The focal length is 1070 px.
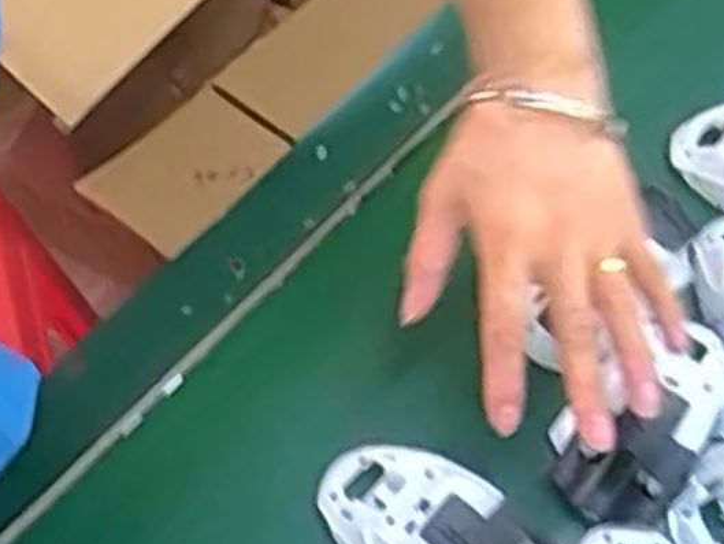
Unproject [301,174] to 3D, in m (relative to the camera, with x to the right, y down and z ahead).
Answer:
(-0.033, -0.052, 0.609)

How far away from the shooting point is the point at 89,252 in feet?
4.459

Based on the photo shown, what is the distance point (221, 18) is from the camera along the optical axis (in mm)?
1297

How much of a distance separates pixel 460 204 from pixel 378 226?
0.138 m

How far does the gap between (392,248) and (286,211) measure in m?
0.061

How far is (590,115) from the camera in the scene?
1.563ft

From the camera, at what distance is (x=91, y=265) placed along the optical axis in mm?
1355

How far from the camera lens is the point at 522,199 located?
45.5 cm

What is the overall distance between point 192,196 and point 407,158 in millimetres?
459

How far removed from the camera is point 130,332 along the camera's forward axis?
54.9 centimetres

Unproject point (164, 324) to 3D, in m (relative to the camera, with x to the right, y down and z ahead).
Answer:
(-0.102, 0.028, 0.555)

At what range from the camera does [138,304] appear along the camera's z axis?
0.561m

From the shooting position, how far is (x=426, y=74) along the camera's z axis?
0.648 meters

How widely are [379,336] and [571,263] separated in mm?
157

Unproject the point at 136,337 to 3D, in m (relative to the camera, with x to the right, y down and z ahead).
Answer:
(-0.115, 0.035, 0.547)

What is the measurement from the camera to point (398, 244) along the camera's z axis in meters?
0.600

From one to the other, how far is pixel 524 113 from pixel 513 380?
0.372ft
